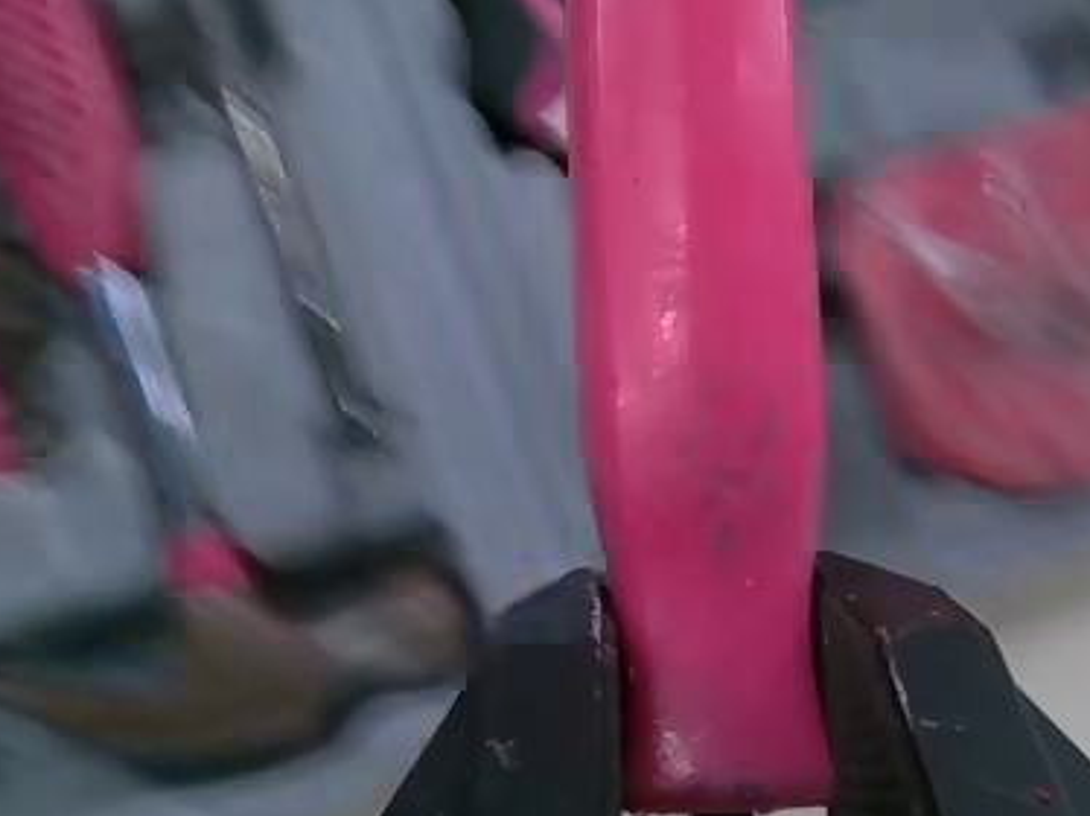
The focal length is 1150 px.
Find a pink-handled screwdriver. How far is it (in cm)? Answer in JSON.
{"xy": [680, 301], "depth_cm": 9.0}
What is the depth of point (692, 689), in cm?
8.7
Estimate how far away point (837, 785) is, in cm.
8.6
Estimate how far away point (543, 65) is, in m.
0.180
